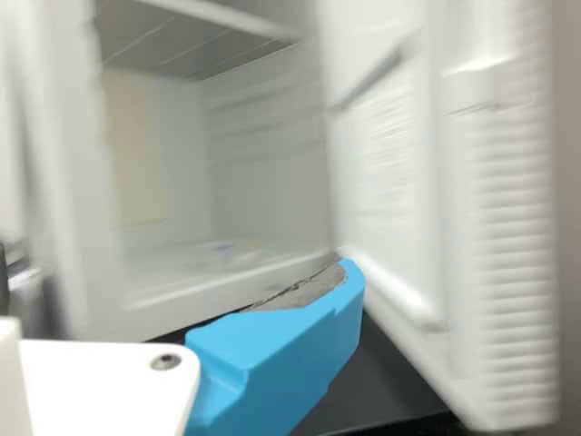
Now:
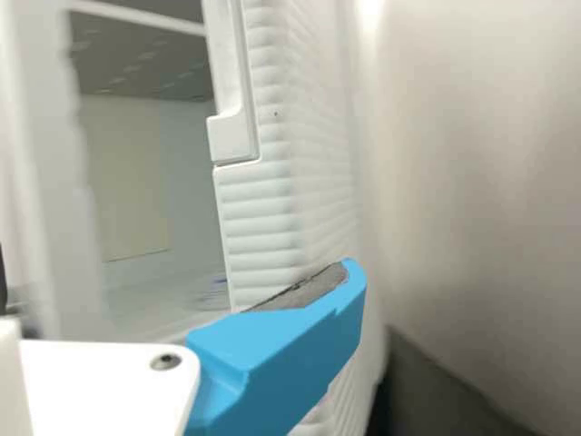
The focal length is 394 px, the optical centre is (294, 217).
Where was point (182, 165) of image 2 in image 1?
[174, 142]
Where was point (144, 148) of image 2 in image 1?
[139, 122]
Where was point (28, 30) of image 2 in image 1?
[55, 1]
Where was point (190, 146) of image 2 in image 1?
[183, 124]
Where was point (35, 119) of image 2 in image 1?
[59, 84]
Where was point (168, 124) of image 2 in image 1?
[163, 101]
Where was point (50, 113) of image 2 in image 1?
[72, 80]
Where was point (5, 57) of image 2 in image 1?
[34, 25]
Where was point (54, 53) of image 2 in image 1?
[77, 24]
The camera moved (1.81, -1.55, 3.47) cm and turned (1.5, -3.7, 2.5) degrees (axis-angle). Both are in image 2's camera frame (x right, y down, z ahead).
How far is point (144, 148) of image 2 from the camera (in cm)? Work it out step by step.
Match in image 1: (139, 122)
Lens distortion: small
With the camera's turn undone = (139, 122) rotated by (-1.5, 3.7, -2.5) degrees = (165, 141)
Disparity in x = 165 - 144 = 21 px
Pixels from centre = 165 - 294 = -129 px
Depth = (focal length * move right - pixels from centre * move ahead) / disparity = (394 * 1.81 - (-129) * 3.47) / 21 = (713.14 - (-447.63)) / 21 = 1160.77 / 21 = 55.3 cm
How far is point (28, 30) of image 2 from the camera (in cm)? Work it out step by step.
Match in image 1: (55, 1)
Lens distortion: small
With the camera's turn undone = (55, 1) rotated by (-1.5, 3.7, -2.5) degrees = (83, 31)
Disparity in x = 83 - 28 = 55 px
Pixels from centre = 83 - 294 = -211 px
Depth = (focal length * move right - pixels from centre * move ahead) / disparity = (394 * 1.81 - (-211) * 3.47) / 55 = (713.14 - (-732.17)) / 55 = 1445.31 / 55 = 26.3 cm
